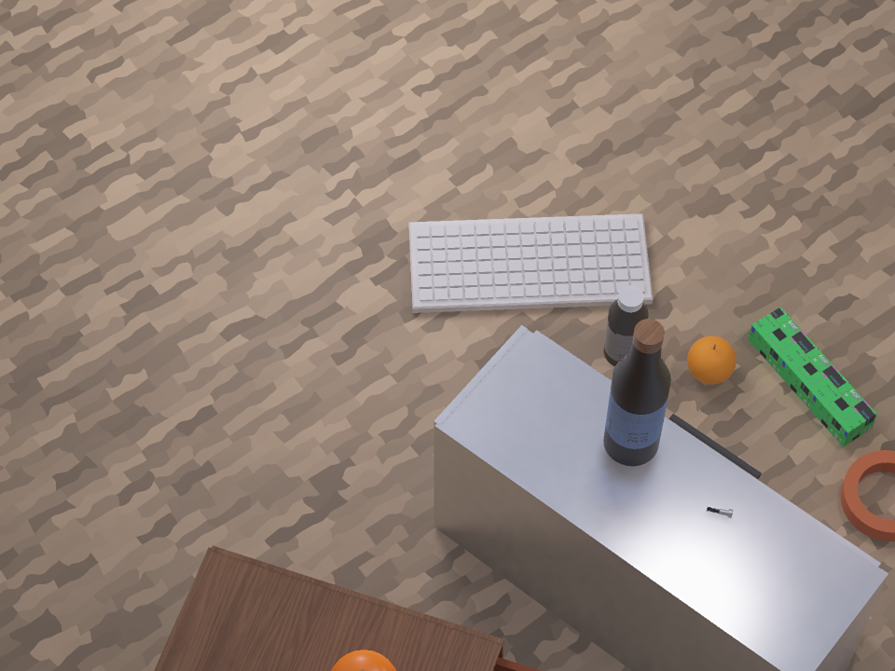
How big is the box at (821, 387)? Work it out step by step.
True size ≈ 18.9 cm
Edges: (761, 318), (863, 434)
Size in pixels = sqrt((863 - 761)^2 + (434 - 318)^2) = 154 px
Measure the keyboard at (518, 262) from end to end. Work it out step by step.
True size ≈ 30.0 cm
Edges: (410, 267), (647, 258)
Size in pixels = sqrt((647 - 410)^2 + (267 - 258)^2) = 237 px
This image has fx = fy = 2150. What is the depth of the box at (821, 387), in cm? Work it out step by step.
Depth = focal length * true size / size in pixels = 2150 * 18.9 / 154 = 263.9 cm
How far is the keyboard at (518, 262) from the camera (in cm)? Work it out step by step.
Depth = focal length * true size / size in pixels = 2150 * 30.0 / 237 = 272.2 cm
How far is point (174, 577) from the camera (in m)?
2.505
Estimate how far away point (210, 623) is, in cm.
217.6
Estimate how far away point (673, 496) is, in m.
2.278
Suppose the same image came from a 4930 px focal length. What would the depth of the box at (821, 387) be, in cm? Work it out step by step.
Depth = focal length * true size / size in pixels = 4930 * 18.9 / 154 = 605.0 cm
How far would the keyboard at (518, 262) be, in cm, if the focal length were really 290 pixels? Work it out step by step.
Depth = focal length * true size / size in pixels = 290 * 30.0 / 237 = 36.7 cm
